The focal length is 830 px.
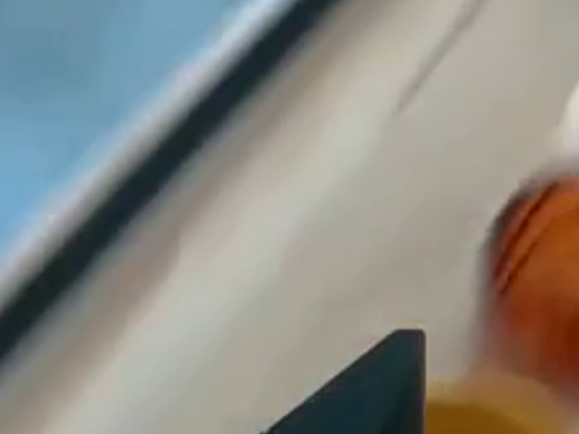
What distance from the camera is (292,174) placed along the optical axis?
46.4 centimetres

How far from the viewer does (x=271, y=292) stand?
0.434 meters

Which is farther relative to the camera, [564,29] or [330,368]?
[564,29]

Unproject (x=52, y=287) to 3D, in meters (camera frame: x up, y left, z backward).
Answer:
(-0.035, 0.114, -0.444)

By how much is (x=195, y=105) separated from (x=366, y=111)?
0.094 m

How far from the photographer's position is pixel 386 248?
1.425ft

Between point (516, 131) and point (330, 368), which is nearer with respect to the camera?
point (330, 368)

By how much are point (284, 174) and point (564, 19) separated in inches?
7.98

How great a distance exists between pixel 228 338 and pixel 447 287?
0.368 feet

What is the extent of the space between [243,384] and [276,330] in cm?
3.1

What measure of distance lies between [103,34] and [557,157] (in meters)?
1.309

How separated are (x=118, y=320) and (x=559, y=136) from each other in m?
0.257

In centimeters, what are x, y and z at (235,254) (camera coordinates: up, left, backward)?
(-1.9, 2.5, -44.8)

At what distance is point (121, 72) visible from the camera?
5.226 feet

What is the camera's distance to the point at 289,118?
480 mm

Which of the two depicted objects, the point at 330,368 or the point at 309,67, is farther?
the point at 309,67

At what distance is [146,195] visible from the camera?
18.31 inches

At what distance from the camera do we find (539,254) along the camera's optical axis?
0.307 meters

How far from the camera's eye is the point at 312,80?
490mm

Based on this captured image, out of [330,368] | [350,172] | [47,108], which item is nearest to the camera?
[330,368]

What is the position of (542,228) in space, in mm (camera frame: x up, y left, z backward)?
(-4, -98, -310)

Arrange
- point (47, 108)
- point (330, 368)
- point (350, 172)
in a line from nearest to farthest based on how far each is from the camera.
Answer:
point (330, 368) → point (350, 172) → point (47, 108)

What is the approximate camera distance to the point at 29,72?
1.601 meters
